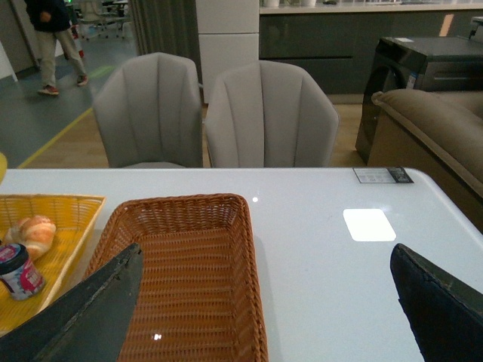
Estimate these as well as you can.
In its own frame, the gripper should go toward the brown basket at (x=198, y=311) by 7.1 centimeters to the left and 30.9 centimeters down.
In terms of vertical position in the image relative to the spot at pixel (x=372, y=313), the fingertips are further up.
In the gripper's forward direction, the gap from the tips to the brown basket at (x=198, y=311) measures 21.0 centimeters.
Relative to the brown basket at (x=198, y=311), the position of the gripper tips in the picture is higher.
